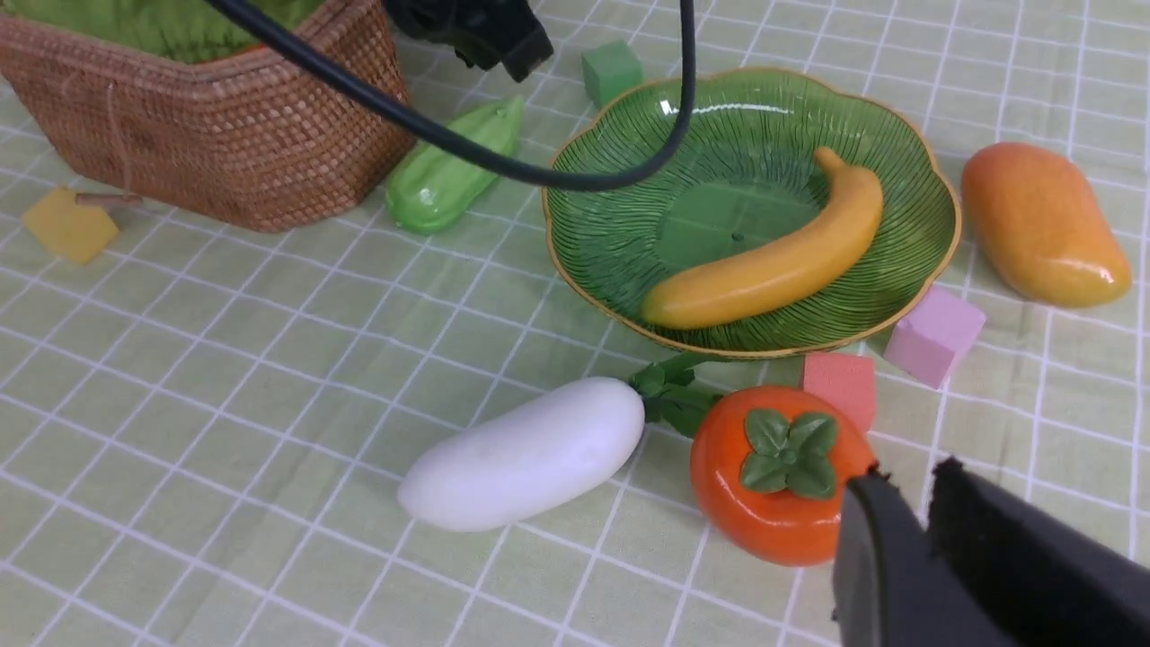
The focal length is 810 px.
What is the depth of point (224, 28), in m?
0.646
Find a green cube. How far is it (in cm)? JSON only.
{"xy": [611, 71], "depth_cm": 60.4}
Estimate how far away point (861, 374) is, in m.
0.422
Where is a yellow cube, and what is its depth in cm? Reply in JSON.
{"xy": [67, 225], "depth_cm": 55.2}
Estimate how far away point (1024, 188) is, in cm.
47.0
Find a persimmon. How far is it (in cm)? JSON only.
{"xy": [776, 472], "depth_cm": 37.1}
